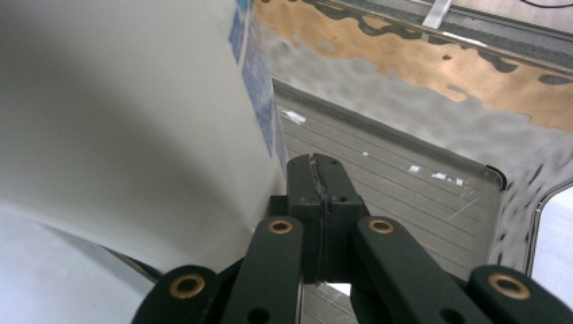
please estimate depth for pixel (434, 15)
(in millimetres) The camera is 1226 millimetres from pixel (434, 15).
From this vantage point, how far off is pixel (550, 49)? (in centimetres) Looks like 114.5 centimetres.
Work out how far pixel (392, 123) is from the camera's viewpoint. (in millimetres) Pixel (392, 123) sits about 200 millimetres away.
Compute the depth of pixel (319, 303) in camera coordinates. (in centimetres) 14.9 centimetres, roughly.
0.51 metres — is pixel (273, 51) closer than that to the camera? Yes
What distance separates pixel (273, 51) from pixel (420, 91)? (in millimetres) About 101 millimetres apart.
